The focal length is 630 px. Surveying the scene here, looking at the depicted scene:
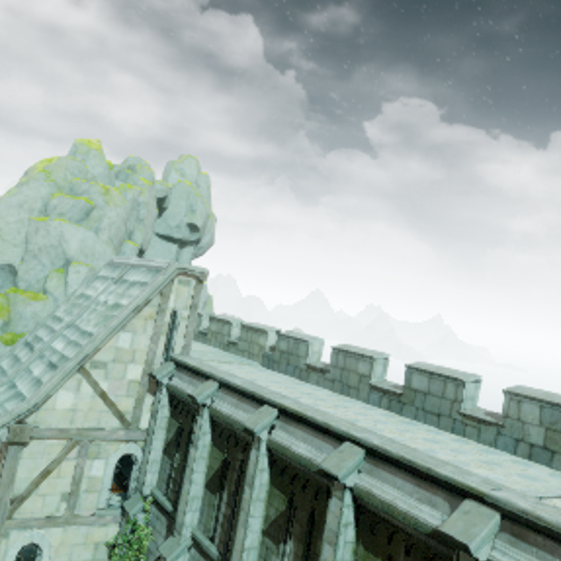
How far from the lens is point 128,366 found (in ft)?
76.3

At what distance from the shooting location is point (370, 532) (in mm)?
13176

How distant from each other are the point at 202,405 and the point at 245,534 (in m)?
4.45

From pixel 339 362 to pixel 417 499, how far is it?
9005mm

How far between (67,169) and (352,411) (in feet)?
97.0

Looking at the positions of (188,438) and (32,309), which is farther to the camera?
(32,309)

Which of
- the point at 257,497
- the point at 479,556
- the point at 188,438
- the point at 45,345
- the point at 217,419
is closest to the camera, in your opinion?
the point at 479,556

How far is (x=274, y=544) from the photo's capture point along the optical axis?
1619 cm

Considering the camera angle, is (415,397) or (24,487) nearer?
(415,397)

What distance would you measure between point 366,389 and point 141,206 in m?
31.0

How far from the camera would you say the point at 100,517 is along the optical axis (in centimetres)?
2310

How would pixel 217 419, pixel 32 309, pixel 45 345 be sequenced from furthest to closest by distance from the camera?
pixel 32 309 > pixel 45 345 > pixel 217 419

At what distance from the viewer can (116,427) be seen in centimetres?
2320

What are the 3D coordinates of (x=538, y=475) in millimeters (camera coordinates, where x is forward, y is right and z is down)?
(12784, 5265, 3919)

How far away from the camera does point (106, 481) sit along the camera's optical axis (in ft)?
75.9

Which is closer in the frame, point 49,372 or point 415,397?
point 415,397

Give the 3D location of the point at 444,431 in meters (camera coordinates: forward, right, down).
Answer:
(16.55, 4.35, 3.88)

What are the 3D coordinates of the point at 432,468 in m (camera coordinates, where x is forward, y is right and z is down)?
(11.70, 2.84, 3.39)

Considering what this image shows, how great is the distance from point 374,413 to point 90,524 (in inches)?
444

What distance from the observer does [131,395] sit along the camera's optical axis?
76.8ft

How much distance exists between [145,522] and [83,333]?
6.98 m

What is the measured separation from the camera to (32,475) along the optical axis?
2199cm

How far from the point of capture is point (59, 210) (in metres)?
38.4
